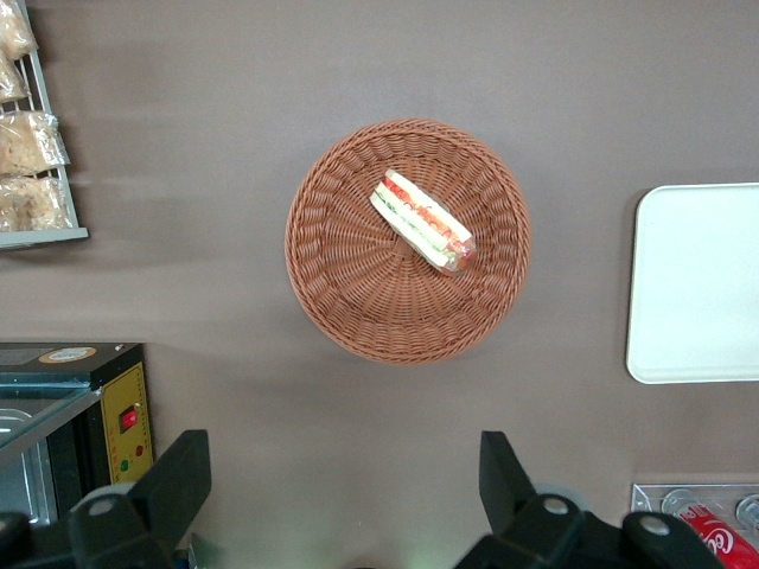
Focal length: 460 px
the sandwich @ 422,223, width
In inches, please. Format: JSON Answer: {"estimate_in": 2.0}
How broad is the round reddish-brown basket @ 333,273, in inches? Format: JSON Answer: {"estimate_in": 11.5}
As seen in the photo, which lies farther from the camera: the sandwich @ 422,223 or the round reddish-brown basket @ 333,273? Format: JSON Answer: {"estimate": "round reddish-brown basket"}
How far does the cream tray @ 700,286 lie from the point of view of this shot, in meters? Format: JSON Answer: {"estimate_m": 0.608}
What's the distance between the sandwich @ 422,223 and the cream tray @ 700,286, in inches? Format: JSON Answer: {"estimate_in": 15.8}
